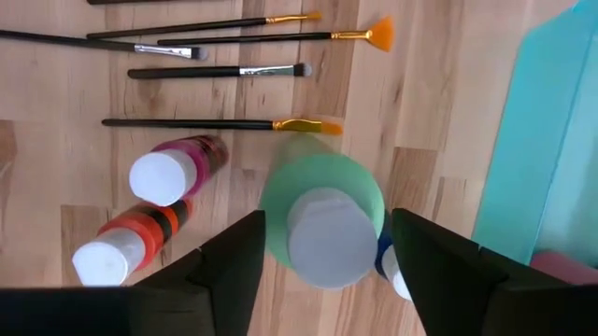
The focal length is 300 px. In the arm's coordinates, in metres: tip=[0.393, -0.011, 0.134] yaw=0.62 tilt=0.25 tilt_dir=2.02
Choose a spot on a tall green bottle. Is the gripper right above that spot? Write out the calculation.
Tall green bottle: pixel (321, 219)
Spot straight below the gripper: (334, 219)
Gap right in the image ≈ -0.007 m
Gap up in the image ≈ 0.006 m
Image right, in the arm's axes = (cos(yaw), sin(yaw)) = (cos(0.62), sin(0.62)) = (0.814, 0.581)
Image up, in the arm's axes = (-sin(yaw), cos(yaw)) = (-0.581, 0.814)
Move = gap right × image right + gap up × image up = -0.007 × (0.814, 0.581) + 0.006 × (-0.581, 0.814) = (-0.009, 0.001) m
Target = tip + move = (0.393, -0.011) + (-0.009, 0.001) = (0.384, -0.010) m
Distance to move = √((-0.009)² + 0.001²) = 0.009 m
Lined up (within 0.02 m)? 0.009 < 0.02, so yes
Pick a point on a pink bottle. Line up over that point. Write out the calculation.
Pink bottle: pixel (168, 170)
Spot straight below the gripper: (334, 219)
Gap right in the image ≈ -0.075 m
Gap up in the image ≈ 0.014 m
Image right, in the arm's axes = (cos(yaw), sin(yaw)) = (cos(0.62), sin(0.62)) = (0.814, 0.581)
Image up, in the arm's axes = (-sin(yaw), cos(yaw)) = (-0.581, 0.814)
Move = gap right × image right + gap up × image up = -0.075 × (0.814, 0.581) + 0.014 × (-0.581, 0.814) = (-0.069, -0.032) m
Target = tip + move = (0.393, -0.011) + (-0.069, -0.032) = (0.324, -0.043) m
Distance to move = √((-0.069)² + (-0.032)²) = 0.076 m
Already lined up (within 0.02 m)? 0.076 ≥ 0.02, so no
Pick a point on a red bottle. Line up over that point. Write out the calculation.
Red bottle: pixel (126, 245)
Spot straight below the gripper: (334, 219)
Gap right in the image ≈ -0.102 m
Gap up in the image ≈ -0.026 m
Image right, in the arm's axes = (cos(yaw), sin(yaw)) = (cos(0.62), sin(0.62)) = (0.814, 0.581)
Image up, in the arm's axes = (-sin(yaw), cos(yaw)) = (-0.581, 0.814)
Move = gap right × image right + gap up × image up = -0.102 × (0.814, 0.581) + (-0.026) × (-0.581, 0.814) = (-0.068, -0.080) m
Target = tip + move = (0.393, -0.011) + (-0.068, -0.080) = (0.325, -0.091) m
Distance to move = √((-0.068)² + (-0.080)²) = 0.105 m
Already lined up (within 0.02 m)? 0.105 ≥ 0.02, so no
